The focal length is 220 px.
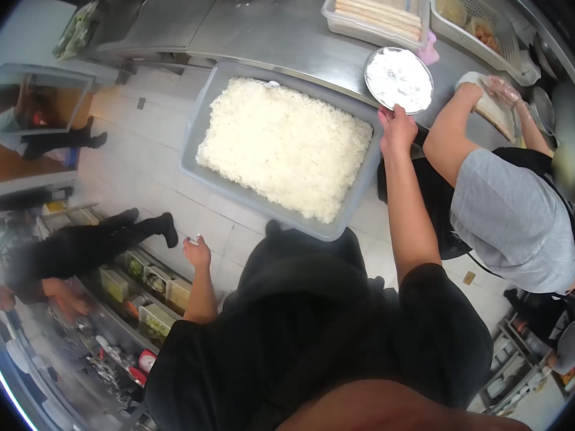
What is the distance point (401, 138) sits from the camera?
0.36 m

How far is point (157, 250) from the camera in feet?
5.08

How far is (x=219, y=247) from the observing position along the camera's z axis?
1.59m

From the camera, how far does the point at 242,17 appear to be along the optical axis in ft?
1.53

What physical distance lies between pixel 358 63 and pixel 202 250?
67.5cm

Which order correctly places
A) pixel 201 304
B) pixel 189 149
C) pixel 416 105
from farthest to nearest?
pixel 189 149, pixel 201 304, pixel 416 105

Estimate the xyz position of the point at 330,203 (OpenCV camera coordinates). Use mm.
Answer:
(139, -38, 701)

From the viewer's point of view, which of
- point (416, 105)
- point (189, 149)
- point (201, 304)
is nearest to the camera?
point (416, 105)

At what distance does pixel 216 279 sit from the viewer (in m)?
1.69

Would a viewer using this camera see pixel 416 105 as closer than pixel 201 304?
Yes

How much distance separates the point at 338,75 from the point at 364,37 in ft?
0.44

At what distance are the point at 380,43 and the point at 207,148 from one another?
2.116 ft

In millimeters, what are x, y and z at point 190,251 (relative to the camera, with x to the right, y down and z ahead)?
(-296, 113, 624)

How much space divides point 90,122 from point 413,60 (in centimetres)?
295.3

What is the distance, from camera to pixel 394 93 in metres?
0.38

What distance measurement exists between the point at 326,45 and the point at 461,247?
651 mm

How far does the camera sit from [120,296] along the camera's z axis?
3.755 feet

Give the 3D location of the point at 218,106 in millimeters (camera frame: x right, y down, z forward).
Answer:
(-242, -379, 682)

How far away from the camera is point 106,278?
3.838 feet

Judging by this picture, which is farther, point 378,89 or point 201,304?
point 201,304

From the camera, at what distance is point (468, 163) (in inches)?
8.89

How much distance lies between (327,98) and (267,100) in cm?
19.3
